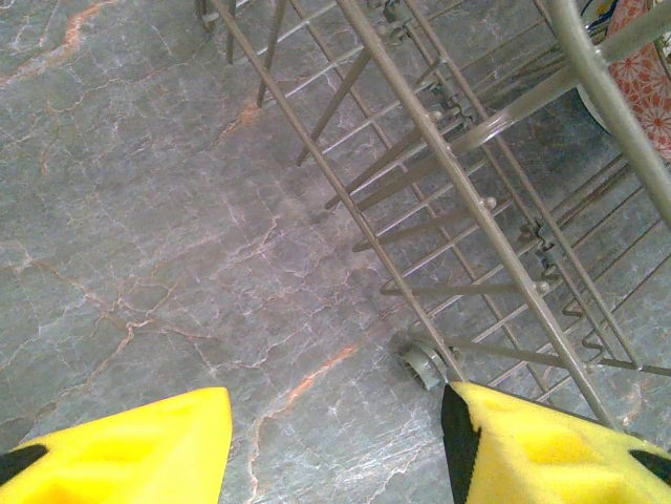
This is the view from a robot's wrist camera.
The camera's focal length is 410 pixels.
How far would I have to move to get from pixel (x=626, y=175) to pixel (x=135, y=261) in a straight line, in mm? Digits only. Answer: 363
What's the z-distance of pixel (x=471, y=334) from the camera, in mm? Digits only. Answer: 291
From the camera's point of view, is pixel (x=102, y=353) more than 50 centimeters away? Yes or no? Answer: no
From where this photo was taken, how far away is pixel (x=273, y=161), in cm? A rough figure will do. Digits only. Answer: 27
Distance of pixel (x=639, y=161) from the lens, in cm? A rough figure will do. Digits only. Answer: 8
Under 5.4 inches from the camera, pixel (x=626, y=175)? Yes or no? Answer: no
